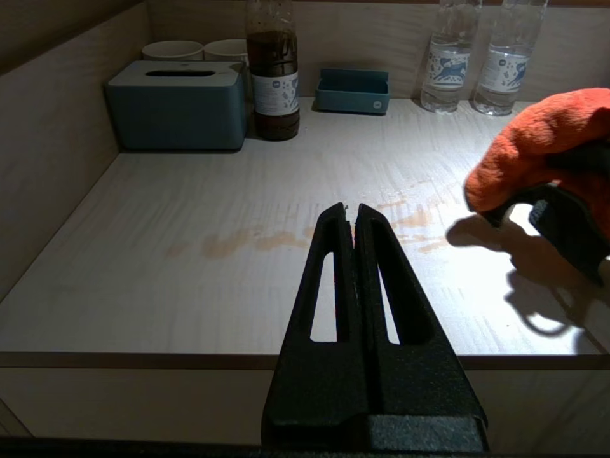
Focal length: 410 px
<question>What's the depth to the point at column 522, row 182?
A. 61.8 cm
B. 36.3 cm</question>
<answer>B</answer>
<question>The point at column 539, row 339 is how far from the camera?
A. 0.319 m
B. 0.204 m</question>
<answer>A</answer>
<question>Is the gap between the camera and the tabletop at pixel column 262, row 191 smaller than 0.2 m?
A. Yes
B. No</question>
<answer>B</answer>
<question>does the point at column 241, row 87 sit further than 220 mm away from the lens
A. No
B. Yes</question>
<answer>B</answer>
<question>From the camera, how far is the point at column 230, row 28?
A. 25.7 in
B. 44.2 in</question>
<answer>A</answer>
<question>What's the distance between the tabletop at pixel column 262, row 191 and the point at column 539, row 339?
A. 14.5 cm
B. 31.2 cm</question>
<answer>B</answer>
